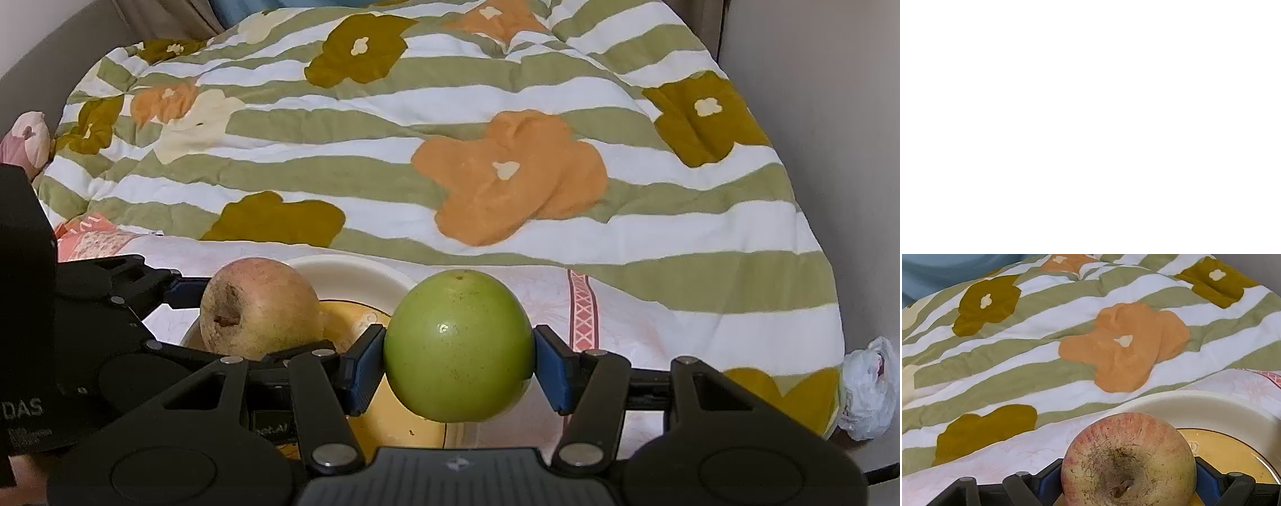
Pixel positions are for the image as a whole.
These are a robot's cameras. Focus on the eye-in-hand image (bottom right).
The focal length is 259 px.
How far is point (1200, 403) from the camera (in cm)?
19.2
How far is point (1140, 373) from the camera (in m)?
0.498
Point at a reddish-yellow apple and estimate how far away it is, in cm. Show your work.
Pixel: (1129, 473)
Opposite edges: (1061, 473), (1196, 473)
Span in the image = 1196 − 1061 = 135 px
Actual span ≈ 6.7 cm
Depth = focal length × actual span ÷ span in the image = 259 × 6.7 ÷ 135 = 12.9 cm
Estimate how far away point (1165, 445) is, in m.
0.119
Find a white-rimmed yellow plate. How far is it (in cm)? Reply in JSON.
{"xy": [1237, 416], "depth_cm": 18.6}
